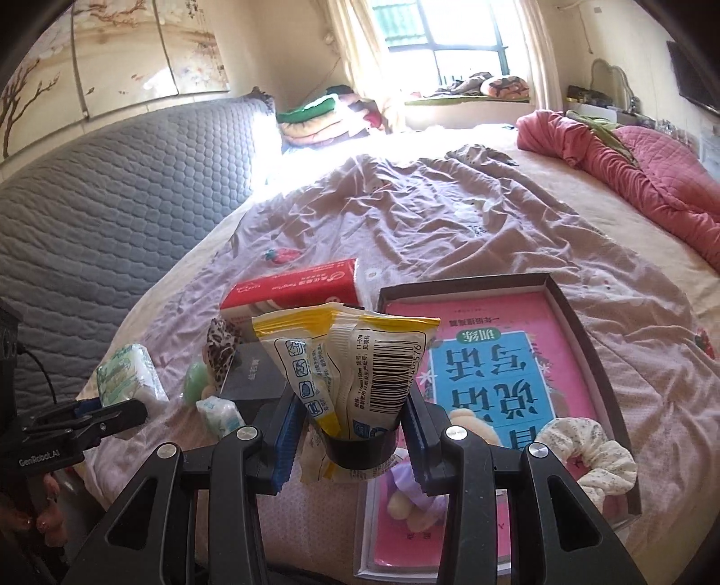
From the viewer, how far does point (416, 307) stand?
0.331 meters

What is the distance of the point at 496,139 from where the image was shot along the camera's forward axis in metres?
1.037

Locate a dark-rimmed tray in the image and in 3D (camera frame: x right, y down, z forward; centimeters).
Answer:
(576, 326), at (23.7, 1.9, 22.8)

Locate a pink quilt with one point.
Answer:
(630,180)

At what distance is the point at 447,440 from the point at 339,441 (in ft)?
0.144

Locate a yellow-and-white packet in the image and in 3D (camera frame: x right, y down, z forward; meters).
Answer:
(347,365), at (-0.003, 0.021, 0.100)

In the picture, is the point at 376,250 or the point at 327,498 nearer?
the point at 327,498

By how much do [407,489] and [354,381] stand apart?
0.119m

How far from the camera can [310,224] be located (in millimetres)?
616

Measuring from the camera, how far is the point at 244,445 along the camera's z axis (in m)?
0.071

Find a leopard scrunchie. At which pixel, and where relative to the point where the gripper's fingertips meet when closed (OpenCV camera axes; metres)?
(221, 344), offset (-0.145, 0.003, 0.145)

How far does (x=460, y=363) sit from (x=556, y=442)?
0.425 feet

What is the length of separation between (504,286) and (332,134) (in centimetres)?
176.3

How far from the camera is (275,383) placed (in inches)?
9.47

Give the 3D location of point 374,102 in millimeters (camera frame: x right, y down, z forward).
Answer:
(182, -1876, 2031)

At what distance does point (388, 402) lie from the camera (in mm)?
97

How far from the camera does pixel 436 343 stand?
0.956 feet

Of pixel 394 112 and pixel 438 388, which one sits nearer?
pixel 438 388

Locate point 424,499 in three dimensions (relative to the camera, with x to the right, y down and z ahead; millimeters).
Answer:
(47, 128, 150)

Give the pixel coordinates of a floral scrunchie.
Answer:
[590, 455]

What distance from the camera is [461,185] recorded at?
635 mm
